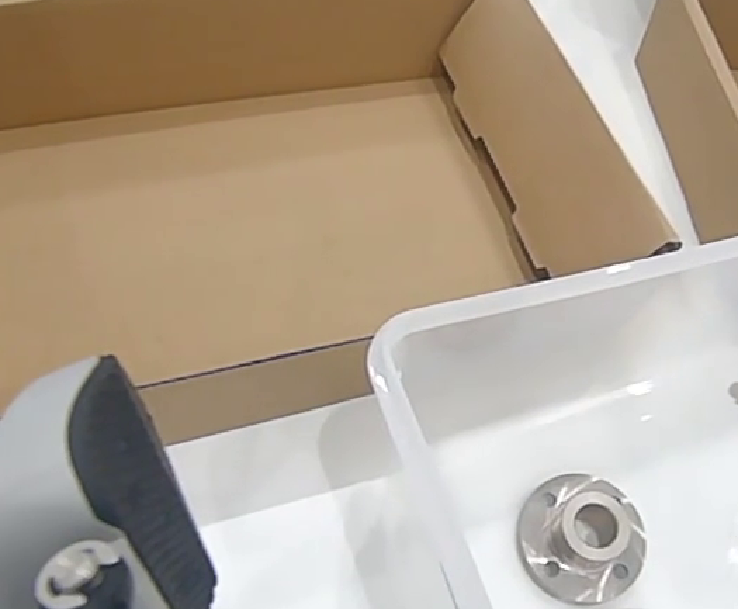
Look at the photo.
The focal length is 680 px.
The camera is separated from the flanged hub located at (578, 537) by 11 inches.
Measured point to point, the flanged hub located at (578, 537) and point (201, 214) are 10 inches apart.
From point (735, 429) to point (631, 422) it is 2 inches.
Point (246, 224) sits 15 inches from the camera.
